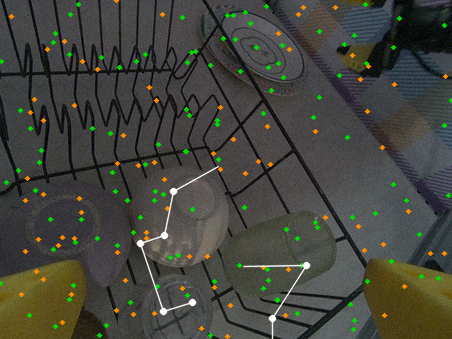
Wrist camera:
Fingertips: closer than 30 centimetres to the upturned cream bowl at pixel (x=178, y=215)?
yes
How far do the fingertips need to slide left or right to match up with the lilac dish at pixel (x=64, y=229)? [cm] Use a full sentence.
The lateral offset of the lilac dish at pixel (x=64, y=229) from the gripper fingertips is 12.3 centimetres left.
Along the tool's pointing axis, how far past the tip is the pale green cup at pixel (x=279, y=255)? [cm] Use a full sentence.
For the fingertips to be even with the pale green cup at pixel (x=279, y=255), the arm must advance 12.0 centimetres.
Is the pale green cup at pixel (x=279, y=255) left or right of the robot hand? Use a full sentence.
Horizontally, the pale green cup at pixel (x=279, y=255) is offset from the gripper to the right.
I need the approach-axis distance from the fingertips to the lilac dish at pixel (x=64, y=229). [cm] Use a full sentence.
The approach-axis offset between the TCP and the lilac dish at pixel (x=64, y=229) is 10.5 centimetres.
